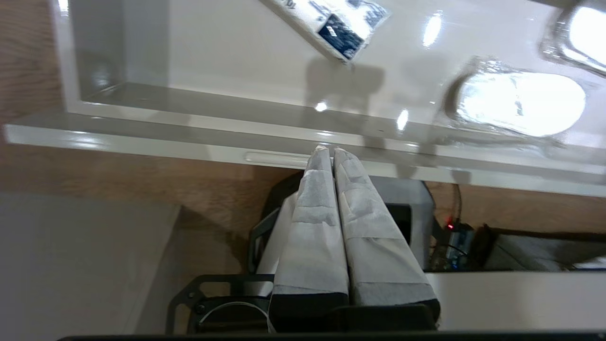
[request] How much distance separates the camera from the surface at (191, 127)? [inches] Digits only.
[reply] 14.3
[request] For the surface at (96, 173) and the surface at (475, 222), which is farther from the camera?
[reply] surface at (475, 222)
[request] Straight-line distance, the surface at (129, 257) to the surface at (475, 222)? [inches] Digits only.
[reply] 47.9
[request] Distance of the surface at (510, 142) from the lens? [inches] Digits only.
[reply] 23.0
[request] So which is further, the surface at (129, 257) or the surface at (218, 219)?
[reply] surface at (218, 219)
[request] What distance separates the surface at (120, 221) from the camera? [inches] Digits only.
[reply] 33.6
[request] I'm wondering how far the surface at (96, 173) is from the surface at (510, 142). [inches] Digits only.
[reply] 42.0
